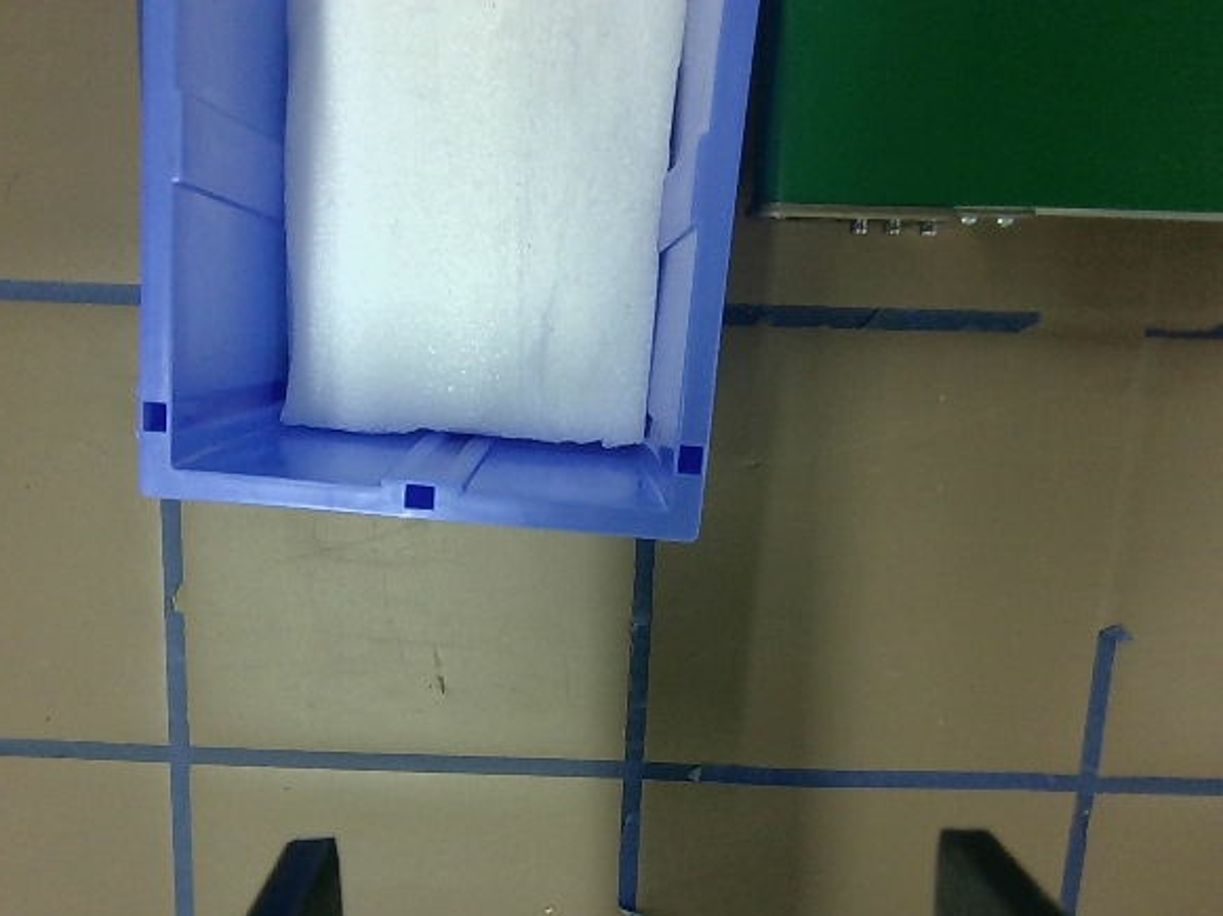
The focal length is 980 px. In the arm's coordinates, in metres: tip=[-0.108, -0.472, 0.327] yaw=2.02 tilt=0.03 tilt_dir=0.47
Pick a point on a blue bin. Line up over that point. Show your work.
Blue bin: at (215, 436)
Where the gripper would land: (584, 527)
Offset right in the picture ≈ -0.148 m
Offset up in the picture ≈ 0.056 m
Picture right, in the arm's axes = (cos(yaw), sin(yaw)) = (cos(2.02), sin(2.02)) = (-0.434, 0.901)
Picture up, in the arm's axes = (-sin(yaw), cos(yaw)) = (-0.901, -0.434)
Move = offset right × picture right + offset up × picture up = -0.148 × (-0.434, 0.901) + 0.056 × (-0.901, -0.434) = (0.014, -0.158) m
Target = tip + move = (-0.108, -0.472) + (0.014, -0.158) = (-0.094, -0.630) m
Length of the move = √(0.014² + (-0.158)²) = 0.159 m
Lined up to begin with (within 0.02 m)? 0.159 ≥ 0.02, so no
